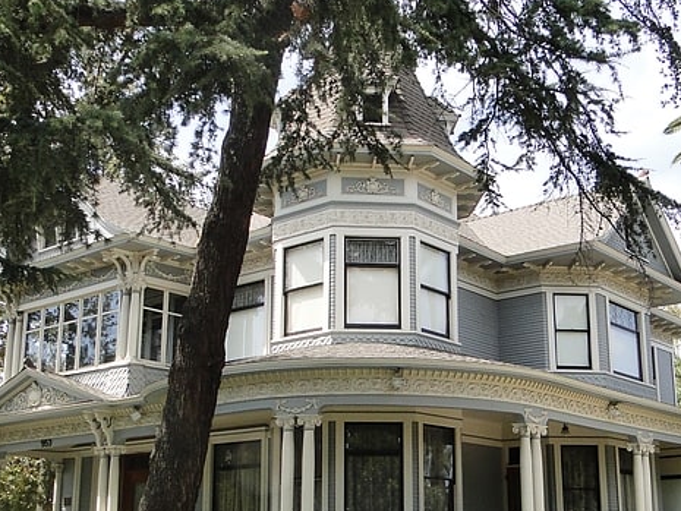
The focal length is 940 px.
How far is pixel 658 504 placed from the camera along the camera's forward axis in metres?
23.8

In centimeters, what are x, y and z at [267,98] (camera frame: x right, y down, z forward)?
(-68, -144, 880)

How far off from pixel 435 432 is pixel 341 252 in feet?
12.6

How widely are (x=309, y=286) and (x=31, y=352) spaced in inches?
341

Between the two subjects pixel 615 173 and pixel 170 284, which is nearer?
pixel 615 173

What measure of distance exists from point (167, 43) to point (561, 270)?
46.7 ft

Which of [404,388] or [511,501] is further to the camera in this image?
[511,501]

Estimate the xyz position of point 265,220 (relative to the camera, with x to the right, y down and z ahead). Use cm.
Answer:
(-169, -79, 2139)

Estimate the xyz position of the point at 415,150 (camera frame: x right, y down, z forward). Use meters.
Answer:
(1.41, -1.97, 17.77)

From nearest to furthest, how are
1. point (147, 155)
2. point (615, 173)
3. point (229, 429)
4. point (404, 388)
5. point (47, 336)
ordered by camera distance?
1. point (147, 155)
2. point (615, 173)
3. point (404, 388)
4. point (229, 429)
5. point (47, 336)

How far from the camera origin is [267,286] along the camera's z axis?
781 inches

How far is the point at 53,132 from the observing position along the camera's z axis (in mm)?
7459

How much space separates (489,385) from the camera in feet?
53.8

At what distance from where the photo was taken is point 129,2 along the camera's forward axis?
8.83 metres

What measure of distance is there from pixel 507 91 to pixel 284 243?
8581mm

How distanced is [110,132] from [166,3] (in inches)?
64.1

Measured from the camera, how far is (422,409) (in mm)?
17209

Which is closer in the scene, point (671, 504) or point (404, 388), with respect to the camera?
point (404, 388)

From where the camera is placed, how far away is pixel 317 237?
1798 centimetres

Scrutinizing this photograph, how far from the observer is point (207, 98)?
8816mm

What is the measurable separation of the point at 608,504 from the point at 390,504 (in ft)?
22.3

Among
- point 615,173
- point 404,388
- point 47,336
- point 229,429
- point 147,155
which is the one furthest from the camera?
point 47,336

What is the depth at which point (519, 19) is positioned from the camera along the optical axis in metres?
10.5
